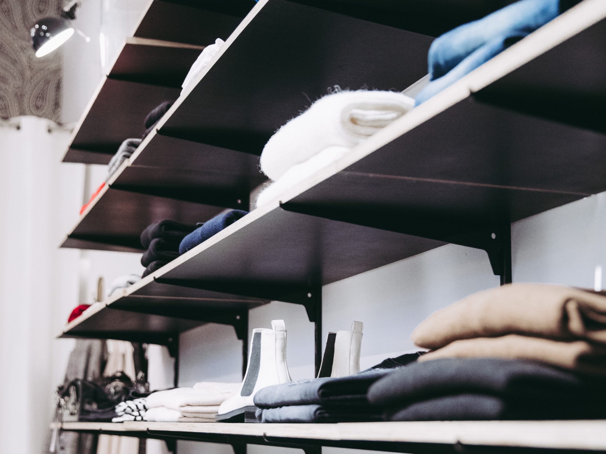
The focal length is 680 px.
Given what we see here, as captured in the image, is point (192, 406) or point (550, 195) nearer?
point (550, 195)

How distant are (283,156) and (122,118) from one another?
1.34 meters

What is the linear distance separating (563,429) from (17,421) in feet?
9.63

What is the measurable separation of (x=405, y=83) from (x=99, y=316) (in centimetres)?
142

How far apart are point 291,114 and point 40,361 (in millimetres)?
2164

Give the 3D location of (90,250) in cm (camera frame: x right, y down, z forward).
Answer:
(-97, 11, 311)

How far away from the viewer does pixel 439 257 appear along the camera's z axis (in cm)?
120

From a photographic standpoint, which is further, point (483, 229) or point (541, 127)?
point (483, 229)

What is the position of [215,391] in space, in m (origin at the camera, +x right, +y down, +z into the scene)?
(-0.20, 0.37, 1.52)

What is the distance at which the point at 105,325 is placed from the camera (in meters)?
2.44

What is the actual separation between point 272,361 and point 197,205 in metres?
1.04

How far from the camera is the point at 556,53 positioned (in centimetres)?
55

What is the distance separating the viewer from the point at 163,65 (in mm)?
1925

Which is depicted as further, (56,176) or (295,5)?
(56,176)

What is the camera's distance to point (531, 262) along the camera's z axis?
0.99m

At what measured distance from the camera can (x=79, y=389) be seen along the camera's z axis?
2.36m

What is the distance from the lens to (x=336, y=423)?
83 centimetres

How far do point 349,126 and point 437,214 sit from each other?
0.68ft

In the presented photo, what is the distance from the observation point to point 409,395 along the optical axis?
0.64 m

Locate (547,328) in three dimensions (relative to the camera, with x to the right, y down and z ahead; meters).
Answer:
(0.20, 0.08, 0.54)

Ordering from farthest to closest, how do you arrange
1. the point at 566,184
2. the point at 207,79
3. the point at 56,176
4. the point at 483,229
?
the point at 56,176
the point at 207,79
the point at 483,229
the point at 566,184

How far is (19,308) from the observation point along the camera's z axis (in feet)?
10.0

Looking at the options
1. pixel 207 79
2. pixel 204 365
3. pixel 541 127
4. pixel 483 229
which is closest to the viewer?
pixel 541 127
